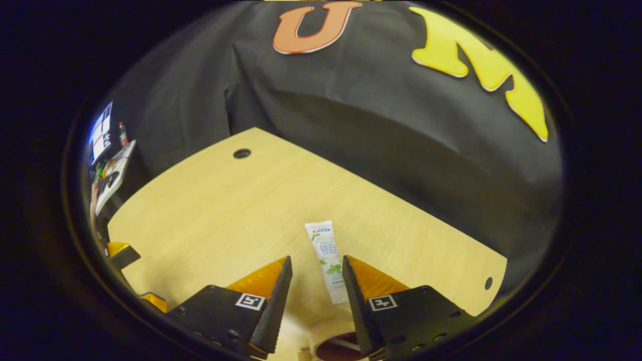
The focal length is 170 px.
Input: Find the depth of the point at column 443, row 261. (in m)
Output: 0.212m
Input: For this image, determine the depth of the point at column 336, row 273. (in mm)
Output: 202mm
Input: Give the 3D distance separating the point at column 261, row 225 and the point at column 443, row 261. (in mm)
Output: 366mm
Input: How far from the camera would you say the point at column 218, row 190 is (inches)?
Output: 12.3in
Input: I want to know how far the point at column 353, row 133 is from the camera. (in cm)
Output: 35.1cm
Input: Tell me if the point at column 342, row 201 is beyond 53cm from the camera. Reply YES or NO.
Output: NO
